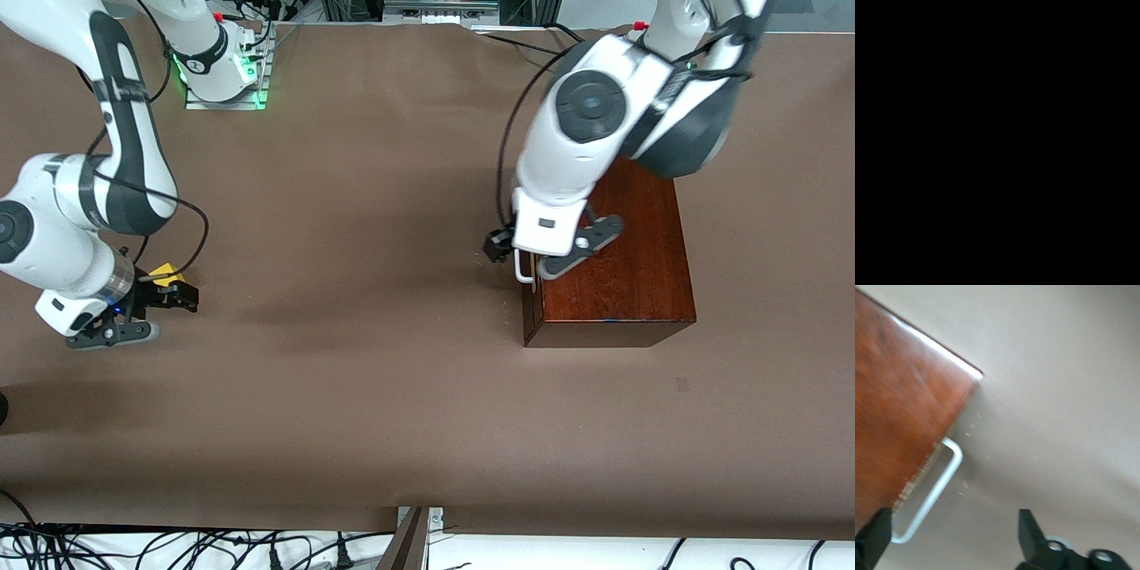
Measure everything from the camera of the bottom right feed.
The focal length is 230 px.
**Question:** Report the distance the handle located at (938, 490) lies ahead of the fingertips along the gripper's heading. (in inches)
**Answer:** Approximately 7.0 in.

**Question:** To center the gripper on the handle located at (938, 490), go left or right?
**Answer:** The answer is left.

